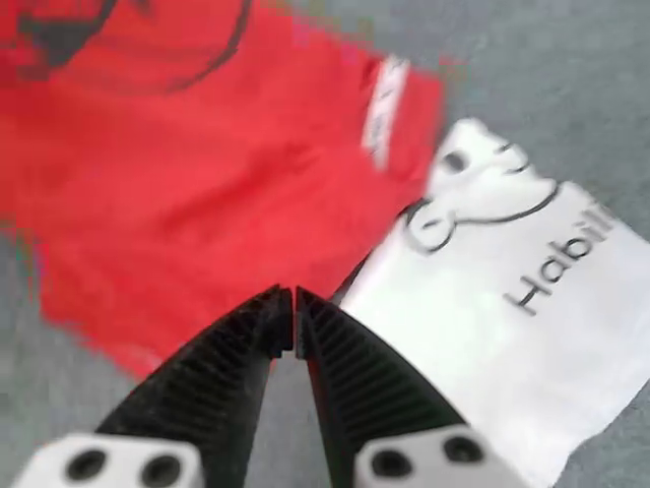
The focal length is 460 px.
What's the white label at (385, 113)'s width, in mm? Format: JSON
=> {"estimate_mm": 13}
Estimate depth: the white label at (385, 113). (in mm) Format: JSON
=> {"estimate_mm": 223}
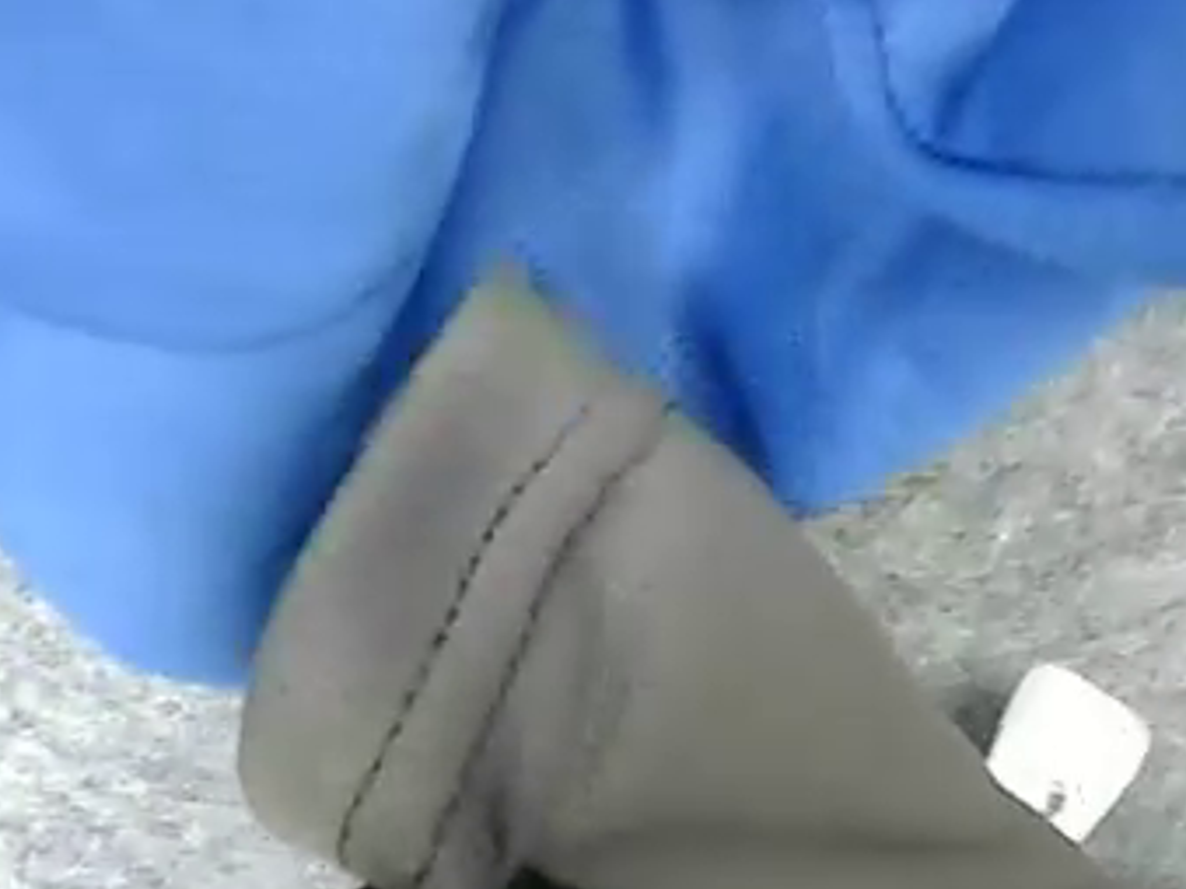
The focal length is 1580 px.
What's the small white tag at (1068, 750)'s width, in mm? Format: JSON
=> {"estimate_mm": 16}
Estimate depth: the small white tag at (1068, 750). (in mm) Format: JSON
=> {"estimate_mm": 170}
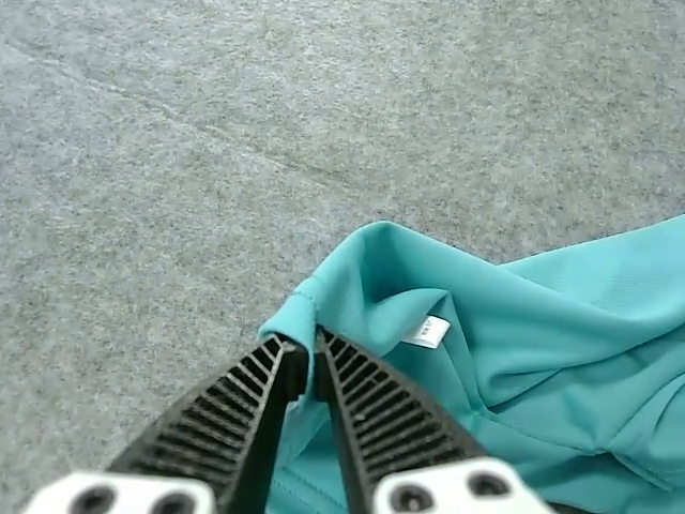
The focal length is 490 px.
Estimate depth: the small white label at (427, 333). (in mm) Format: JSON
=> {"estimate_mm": 174}
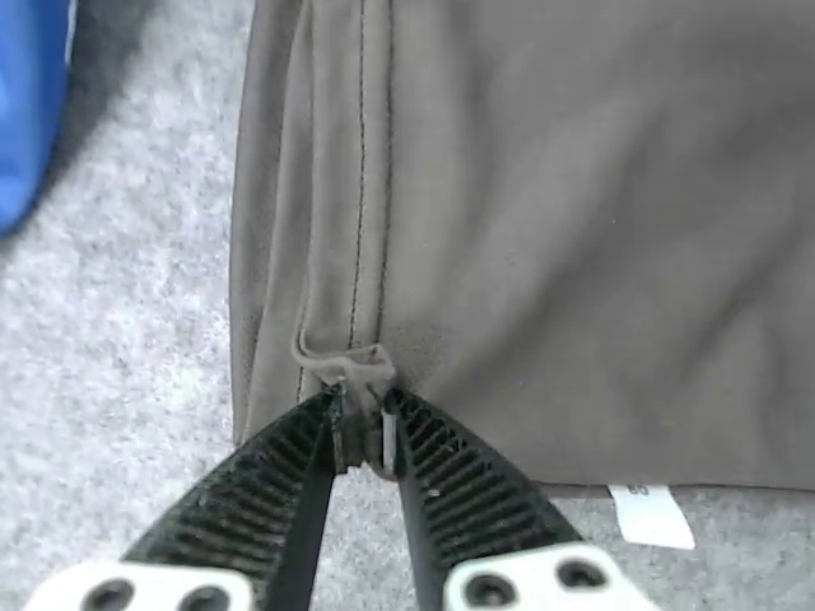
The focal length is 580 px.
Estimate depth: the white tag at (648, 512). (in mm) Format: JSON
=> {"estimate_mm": 160}
